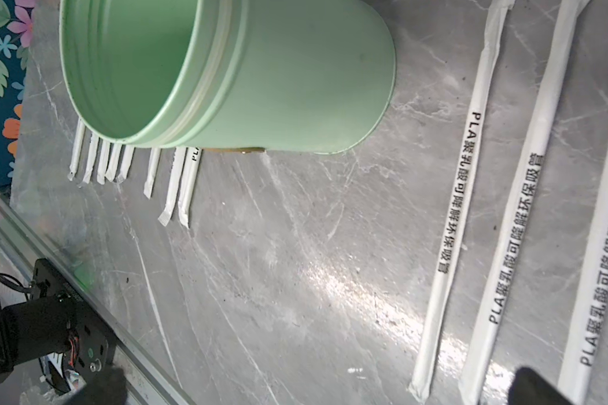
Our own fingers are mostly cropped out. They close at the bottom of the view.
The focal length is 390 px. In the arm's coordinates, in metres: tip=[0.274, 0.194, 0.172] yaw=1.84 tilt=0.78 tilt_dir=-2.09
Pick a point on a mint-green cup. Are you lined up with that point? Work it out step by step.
Mint-green cup: pixel (254, 58)
Going straight down, the gripper lands at: (465, 277)
Gap right in the image ≈ -0.046 m
Gap up in the image ≈ 0.094 m
Image right, in the arm's axes = (cos(yaw), sin(yaw)) = (cos(1.84), sin(1.84)) = (-0.266, 0.964)
Image up, in the arm's axes = (-sin(yaw), cos(yaw)) = (-0.964, -0.266)
Move = gap right × image right + gap up × image up = -0.046 × (-0.266, 0.964) + 0.094 × (-0.964, -0.266) = (-0.078, -0.069) m
Goal = tip + move = (0.274, 0.194) + (-0.078, -0.069) = (0.196, 0.125) m
Length of the move = √((-0.078)² + (-0.069)²) = 0.104 m
Lined up (within 0.02 m)? 0.104 ≥ 0.02, so no
